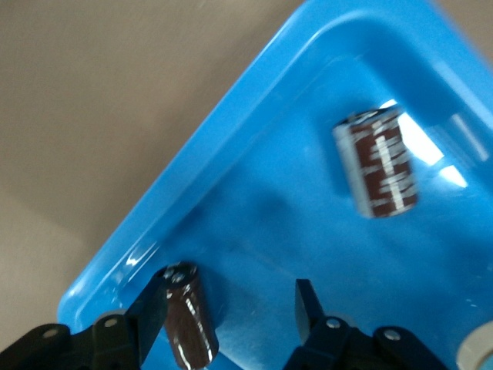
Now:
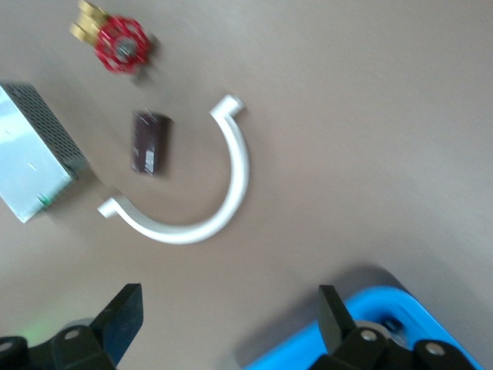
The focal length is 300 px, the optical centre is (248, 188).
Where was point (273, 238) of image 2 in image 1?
out of view
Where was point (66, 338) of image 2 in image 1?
on the gripper
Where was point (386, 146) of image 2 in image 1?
out of view
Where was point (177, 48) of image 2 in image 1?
out of view
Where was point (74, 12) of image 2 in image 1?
out of view
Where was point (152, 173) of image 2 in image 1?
out of view
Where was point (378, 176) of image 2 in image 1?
out of view
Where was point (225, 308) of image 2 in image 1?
[46, 154]
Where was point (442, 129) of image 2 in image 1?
out of view
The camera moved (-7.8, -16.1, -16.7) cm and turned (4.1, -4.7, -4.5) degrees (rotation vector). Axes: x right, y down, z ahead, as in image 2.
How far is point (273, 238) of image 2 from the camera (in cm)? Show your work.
Same point in image 1: out of view, so can't triangulate
Estimated depth ~ 32.2 cm
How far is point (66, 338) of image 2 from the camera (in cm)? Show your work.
Same point in image 1: it moves with the camera, so can't triangulate
Estimated depth ~ 10.2 cm
